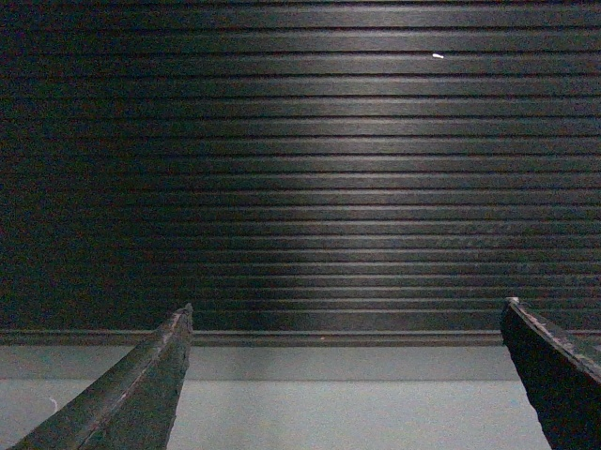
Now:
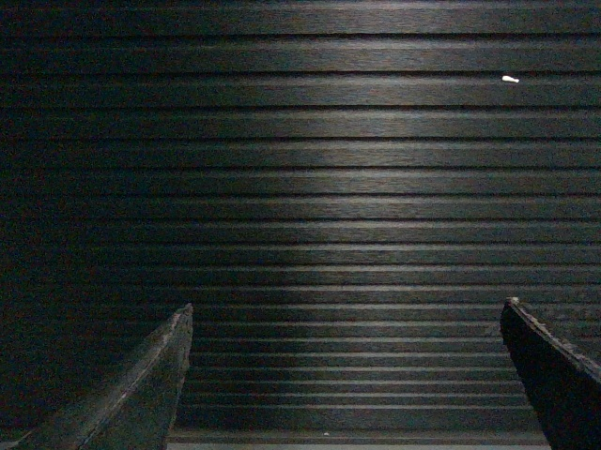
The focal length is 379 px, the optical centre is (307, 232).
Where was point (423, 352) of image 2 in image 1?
[390, 266]
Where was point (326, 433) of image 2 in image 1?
[322, 335]
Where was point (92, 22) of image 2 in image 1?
[169, 27]
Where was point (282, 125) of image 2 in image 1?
[288, 94]
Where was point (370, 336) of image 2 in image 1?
[351, 252]
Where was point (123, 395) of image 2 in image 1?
on the gripper
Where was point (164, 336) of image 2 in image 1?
on the gripper
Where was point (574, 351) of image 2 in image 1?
on the gripper
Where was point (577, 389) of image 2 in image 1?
on the gripper
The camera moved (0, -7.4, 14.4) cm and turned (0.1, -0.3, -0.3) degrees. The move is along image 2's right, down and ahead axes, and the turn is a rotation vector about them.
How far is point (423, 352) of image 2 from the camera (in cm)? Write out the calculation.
Match in image 1: (390, 266)
Lens distortion: small
With the camera's turn undone = (390, 266) rotated by (-0.1, 0.3, 0.3) degrees = (392, 267)
Parallax in y = 267 - 352 = -85 px
Pixels from centre = 267 - 232 = 35 px
Depth = (focal length × move down - pixels from centre × move ahead) / parallax = (379 × (-7.4) - 35 × 14.4) / (-85) = (-2804.6 - 504) / (-85) = -3308.6 / (-85) = 38.9 cm
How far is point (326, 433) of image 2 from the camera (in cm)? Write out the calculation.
Match in image 1: (322, 335)
Lens distortion: small
With the camera's turn undone = (322, 335) rotated by (-0.1, 0.3, 0.3) degrees = (323, 336)
Parallax in y = 336 - 433 = -97 px
Pixels from centre = 336 - 232 = 104 px
Depth = (focal length × move down - pixels from centre × move ahead) / parallax = (379 × (-7.4) - 104 × 14.4) / (-97) = (-2804.6 - 1497.6) / (-97) = -4302.2 / (-97) = 44.4 cm
